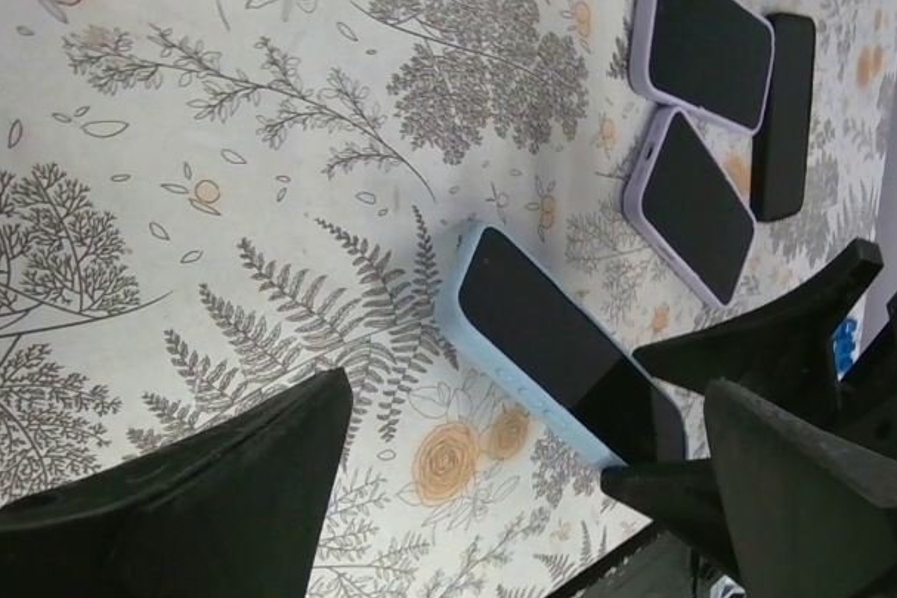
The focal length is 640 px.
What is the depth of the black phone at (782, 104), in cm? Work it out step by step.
Physical size ≈ 14.9 cm
Edges: (774, 220), (790, 14)
Apparent size = √((790 − 774)² + (220 − 14)²) = 207 px
Depth = focal length × physical size / apparent size = 640 × 14.9 / 207 = 46.1 cm
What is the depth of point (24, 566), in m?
0.056
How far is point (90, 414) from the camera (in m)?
0.189
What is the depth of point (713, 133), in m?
0.426
